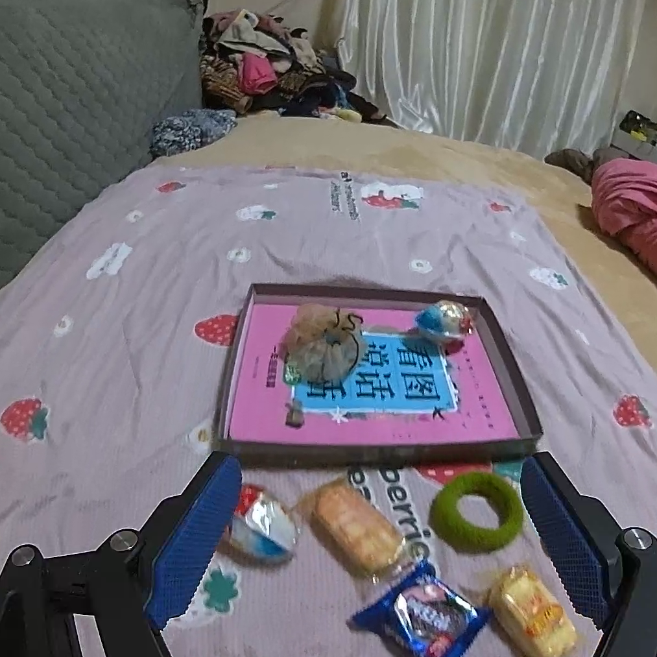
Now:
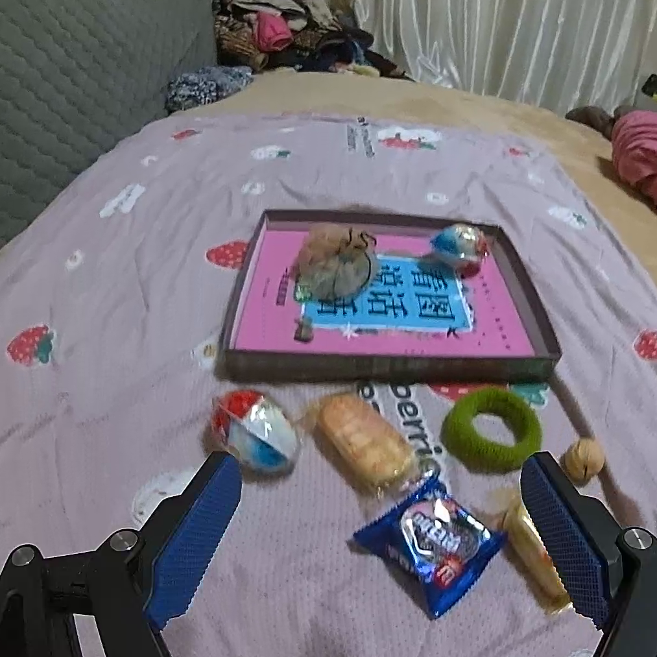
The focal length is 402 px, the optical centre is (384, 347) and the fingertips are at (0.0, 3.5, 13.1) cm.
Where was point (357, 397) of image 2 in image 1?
[349, 486]
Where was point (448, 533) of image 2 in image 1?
[439, 614]
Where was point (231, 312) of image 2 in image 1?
[224, 394]
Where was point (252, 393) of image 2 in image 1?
[251, 489]
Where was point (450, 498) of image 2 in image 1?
[439, 581]
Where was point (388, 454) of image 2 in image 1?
[381, 544]
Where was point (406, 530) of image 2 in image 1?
[401, 612]
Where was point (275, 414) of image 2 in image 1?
[274, 509]
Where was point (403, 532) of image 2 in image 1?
[397, 614]
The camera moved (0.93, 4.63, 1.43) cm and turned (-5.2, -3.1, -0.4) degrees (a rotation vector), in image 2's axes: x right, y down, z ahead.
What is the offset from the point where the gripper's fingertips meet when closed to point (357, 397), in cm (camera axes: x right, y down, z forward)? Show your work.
Match in image 1: (349, 486)
Lens distortion: too large to triangulate
Depth by eye ~ 30.7 cm
Right of the camera = (x - centre x) * depth / focal length = (357 - 384) * 30.7 / 402 = -2.1 cm
Down from the camera = (y - centre y) * depth / focal length = (397 - 347) * 30.7 / 402 = 3.8 cm
From the fingertips = (right, down, depth) - fingertips = (-2.1, 3.8, 30.7) - (0.0, 3.5, 13.1) = (-2.1, 0.3, 17.6) cm
Between the fingers? no
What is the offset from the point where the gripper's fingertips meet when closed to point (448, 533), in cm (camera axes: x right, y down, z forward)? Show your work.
Match in image 1: (439, 614)
Lens distortion: too large to triangulate
Depth by eye ~ 22.8 cm
Right of the camera ~ 4.0 cm
Down from the camera ~ 11.6 cm
From the fingertips = (right, down, depth) - fingertips = (4.0, 11.6, 22.8) - (0.0, 3.5, 13.1) = (4.0, 8.1, 9.7) cm
Between the fingers? no
